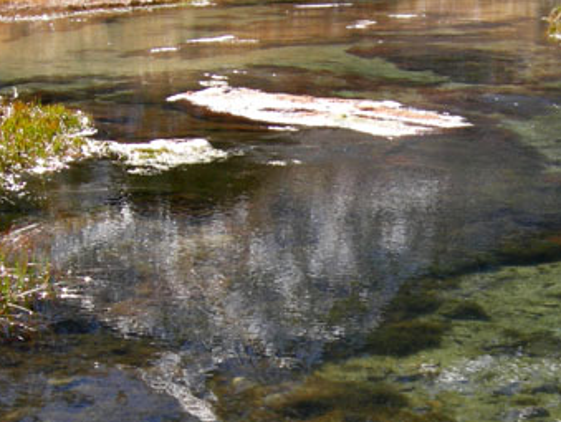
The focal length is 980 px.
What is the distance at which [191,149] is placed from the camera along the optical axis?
21470 millimetres

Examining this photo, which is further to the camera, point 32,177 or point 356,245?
point 32,177

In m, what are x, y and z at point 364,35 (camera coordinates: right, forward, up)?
(3.35, 39.10, 6.84)

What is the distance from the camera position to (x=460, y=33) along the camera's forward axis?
1528 inches

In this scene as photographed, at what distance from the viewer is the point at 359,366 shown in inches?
417

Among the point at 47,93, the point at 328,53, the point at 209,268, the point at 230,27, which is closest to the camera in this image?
the point at 209,268

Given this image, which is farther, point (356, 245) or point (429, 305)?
point (356, 245)

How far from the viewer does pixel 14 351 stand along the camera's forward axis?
11293mm

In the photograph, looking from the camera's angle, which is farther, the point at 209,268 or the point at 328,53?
the point at 328,53

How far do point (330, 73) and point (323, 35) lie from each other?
29.7 feet

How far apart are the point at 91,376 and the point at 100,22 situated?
3751cm

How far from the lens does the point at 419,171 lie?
19029 mm

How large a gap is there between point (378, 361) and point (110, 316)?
357 centimetres

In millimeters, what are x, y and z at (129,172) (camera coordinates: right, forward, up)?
(-2930, 19670, 720)

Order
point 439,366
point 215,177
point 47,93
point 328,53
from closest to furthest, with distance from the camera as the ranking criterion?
1. point 439,366
2. point 215,177
3. point 47,93
4. point 328,53

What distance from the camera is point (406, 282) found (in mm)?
13210

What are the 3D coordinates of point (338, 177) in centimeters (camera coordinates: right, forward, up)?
(112, 1877, 62)

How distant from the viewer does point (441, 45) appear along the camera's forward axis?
35.8 meters

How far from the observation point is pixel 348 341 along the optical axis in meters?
11.3

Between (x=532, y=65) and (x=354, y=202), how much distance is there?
1619cm

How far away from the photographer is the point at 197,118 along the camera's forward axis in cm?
2457

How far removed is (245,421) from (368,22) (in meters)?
35.8

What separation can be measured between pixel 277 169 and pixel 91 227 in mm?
4661
